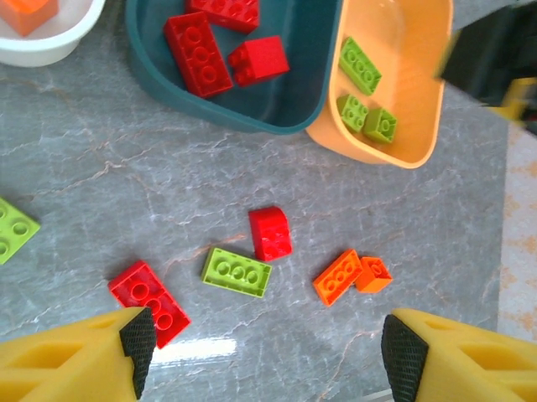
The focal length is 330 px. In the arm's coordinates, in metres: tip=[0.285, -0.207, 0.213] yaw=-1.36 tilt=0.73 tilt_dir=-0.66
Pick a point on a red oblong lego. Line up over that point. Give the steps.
Red oblong lego: pixel (137, 288)
Where the gripper would land: (128, 246)
Offset right in the picture ~ 0.003 m
Offset up in the picture ~ -0.030 m
Picture right, in the arm's axes = (cos(yaw), sin(yaw)) = (cos(-1.36), sin(-1.36)) = (0.209, -0.978)
Picture up, in the arm's axes = (-sin(yaw), cos(yaw)) = (0.978, 0.209)
Move = offset right * picture right + offset up * picture up = 0.003 * (0.209, -0.978) + (-0.030) * (0.978, 0.209) = (-0.029, -0.009) m
Goal = tip + move = (0.285, -0.207) + (-0.029, -0.009) = (0.256, -0.216) m
Distance to move = sqrt((-0.029)**2 + (-0.009)**2) = 0.030 m
Lined up to begin with (within 0.02 m)? 0.030 >= 0.02, so no
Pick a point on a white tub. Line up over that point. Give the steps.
White tub: pixel (56, 38)
Where the gripper would land: (128, 246)
Offset right in the picture ~ -0.048 m
Offset up in the picture ~ 0.127 m
Picture right, in the arm's axes = (cos(yaw), sin(yaw)) = (cos(-1.36), sin(-1.36)) = (0.209, -0.978)
Picture up, in the arm's axes = (-sin(yaw), cos(yaw)) = (0.978, 0.209)
Move = offset right * picture right + offset up * picture up = -0.048 * (0.209, -0.978) + 0.127 * (0.978, 0.209) = (0.114, 0.073) m
Goal = tip + move = (0.285, -0.207) + (0.114, 0.073) = (0.399, -0.134) m
Distance to move = sqrt(0.114**2 + 0.073**2) = 0.135 m
Lined up to begin with (within 0.02 m)? 0.135 >= 0.02, so no
